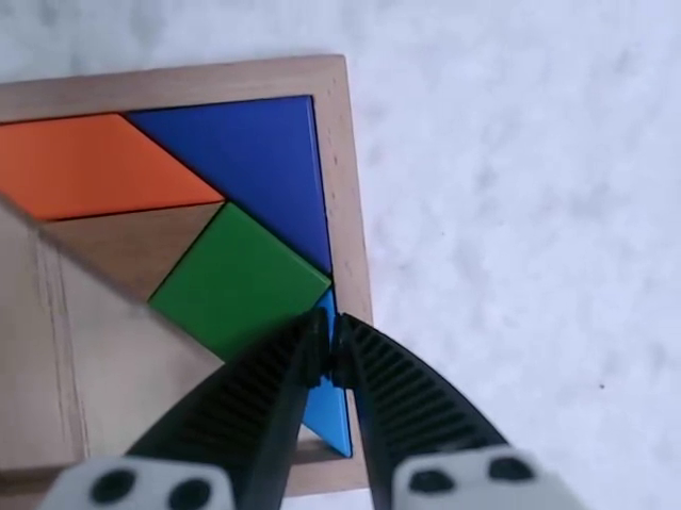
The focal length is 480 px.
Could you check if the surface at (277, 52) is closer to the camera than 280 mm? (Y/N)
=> Y
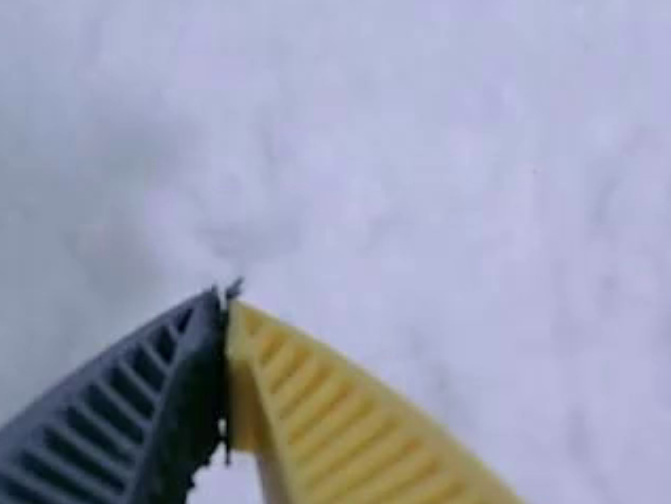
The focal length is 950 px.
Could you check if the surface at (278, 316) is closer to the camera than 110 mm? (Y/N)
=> N
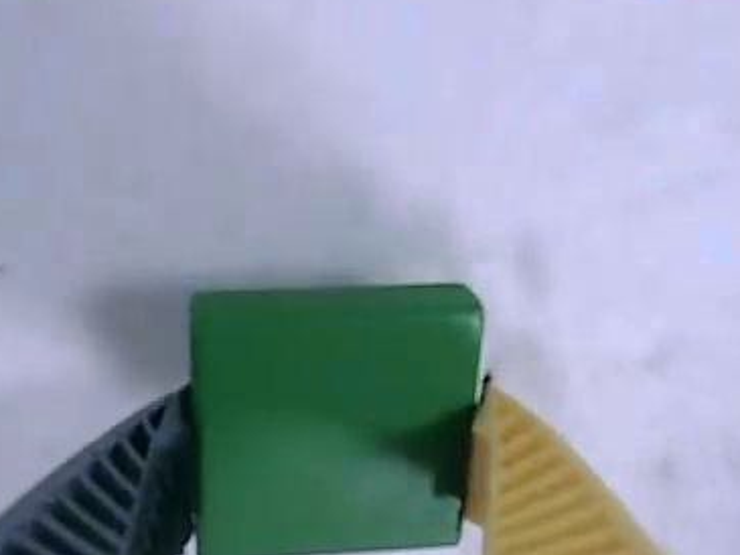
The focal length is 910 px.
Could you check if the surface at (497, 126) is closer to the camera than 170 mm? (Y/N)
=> Y
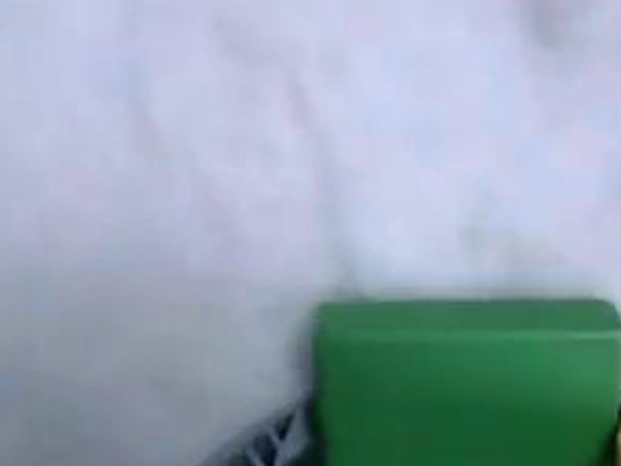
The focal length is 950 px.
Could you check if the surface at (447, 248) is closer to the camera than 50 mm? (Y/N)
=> N
